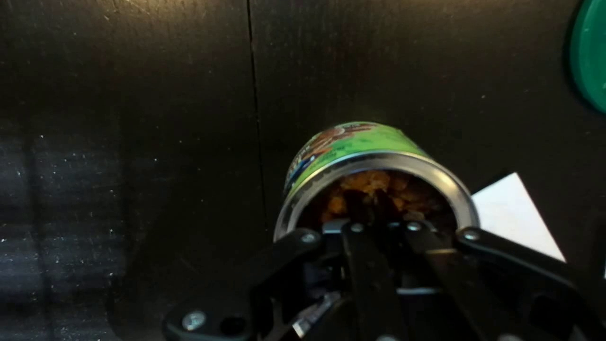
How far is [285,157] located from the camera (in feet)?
0.651

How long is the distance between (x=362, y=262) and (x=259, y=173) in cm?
11.4

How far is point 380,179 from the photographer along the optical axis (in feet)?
0.508

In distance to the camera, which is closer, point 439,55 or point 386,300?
point 386,300

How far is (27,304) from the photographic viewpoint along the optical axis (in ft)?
0.770

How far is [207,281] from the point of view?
0.746 feet

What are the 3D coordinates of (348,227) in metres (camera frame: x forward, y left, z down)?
(0.129, -0.016, 0.020)

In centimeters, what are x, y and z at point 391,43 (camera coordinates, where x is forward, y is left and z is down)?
(17.7, -4.4, -6.6)

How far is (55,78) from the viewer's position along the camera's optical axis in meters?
0.185

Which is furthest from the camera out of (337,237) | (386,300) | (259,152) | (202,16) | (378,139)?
(259,152)

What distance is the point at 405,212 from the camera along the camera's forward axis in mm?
153

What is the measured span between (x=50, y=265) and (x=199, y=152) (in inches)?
5.06

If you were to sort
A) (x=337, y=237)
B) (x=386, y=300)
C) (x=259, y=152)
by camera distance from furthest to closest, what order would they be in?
(x=259, y=152) > (x=337, y=237) > (x=386, y=300)

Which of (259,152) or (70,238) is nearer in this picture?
(259,152)

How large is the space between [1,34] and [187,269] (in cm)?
16.2

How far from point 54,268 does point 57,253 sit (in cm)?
1.2

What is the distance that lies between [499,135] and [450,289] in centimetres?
13.6

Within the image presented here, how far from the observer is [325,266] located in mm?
121

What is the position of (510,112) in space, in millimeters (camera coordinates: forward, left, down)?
(188, -111, -33)

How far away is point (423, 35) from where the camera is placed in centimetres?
17.6

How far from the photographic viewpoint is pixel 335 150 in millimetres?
148

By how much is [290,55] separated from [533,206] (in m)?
0.166
